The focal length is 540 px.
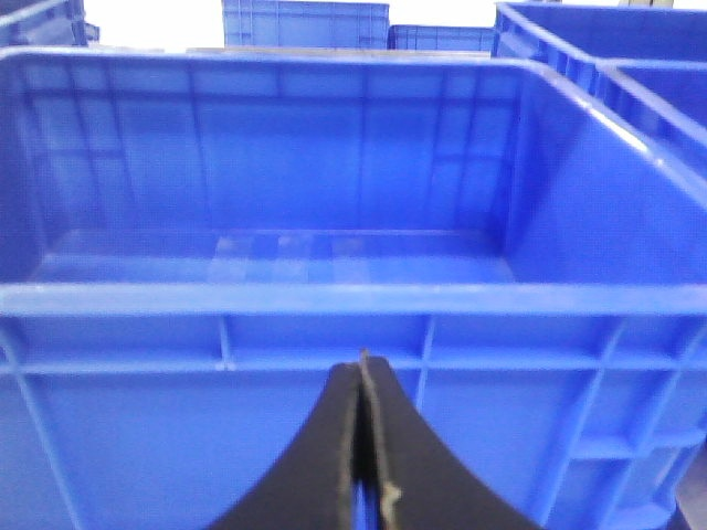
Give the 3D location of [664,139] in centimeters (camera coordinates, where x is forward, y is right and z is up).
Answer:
(34.3, 19.2, 7.2)

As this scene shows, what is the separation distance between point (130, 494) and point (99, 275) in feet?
0.823

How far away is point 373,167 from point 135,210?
0.697 feet

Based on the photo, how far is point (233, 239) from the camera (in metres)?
0.482

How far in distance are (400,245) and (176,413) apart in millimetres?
309

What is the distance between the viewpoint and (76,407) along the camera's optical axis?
0.194m

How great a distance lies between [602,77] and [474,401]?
320mm

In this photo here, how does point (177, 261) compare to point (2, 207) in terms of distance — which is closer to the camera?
point (2, 207)

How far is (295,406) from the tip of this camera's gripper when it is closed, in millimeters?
90

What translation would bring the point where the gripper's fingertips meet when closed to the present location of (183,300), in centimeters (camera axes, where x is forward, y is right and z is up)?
(5.0, -5.4, 1.7)

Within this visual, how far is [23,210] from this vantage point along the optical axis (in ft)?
1.385

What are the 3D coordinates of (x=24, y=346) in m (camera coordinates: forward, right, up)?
(0.177, -0.108, -0.030)

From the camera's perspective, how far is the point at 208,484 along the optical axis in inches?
8.74

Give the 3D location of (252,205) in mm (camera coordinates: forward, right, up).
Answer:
(479, -94, 42)

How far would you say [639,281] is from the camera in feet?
0.942

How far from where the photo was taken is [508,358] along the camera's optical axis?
0.621ft

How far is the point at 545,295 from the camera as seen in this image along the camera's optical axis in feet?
0.582

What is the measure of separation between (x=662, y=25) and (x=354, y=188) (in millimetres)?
503

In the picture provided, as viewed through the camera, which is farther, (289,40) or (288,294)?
(289,40)

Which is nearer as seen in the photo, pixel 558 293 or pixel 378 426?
pixel 378 426

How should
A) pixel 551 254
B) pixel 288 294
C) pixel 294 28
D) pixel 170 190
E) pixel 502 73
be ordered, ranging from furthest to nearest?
pixel 294 28, pixel 170 190, pixel 502 73, pixel 551 254, pixel 288 294

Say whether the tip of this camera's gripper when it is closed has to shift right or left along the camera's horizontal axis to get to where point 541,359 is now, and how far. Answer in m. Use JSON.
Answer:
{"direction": "right", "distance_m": 0.064}

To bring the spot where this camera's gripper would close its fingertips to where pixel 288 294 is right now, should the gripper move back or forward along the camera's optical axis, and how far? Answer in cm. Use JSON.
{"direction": "forward", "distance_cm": 5.3}

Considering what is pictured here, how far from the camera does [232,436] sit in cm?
20.8

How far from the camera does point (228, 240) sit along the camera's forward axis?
0.480m

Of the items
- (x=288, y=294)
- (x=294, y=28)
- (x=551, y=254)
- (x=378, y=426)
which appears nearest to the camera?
(x=378, y=426)

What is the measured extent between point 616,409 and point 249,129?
1.113 feet
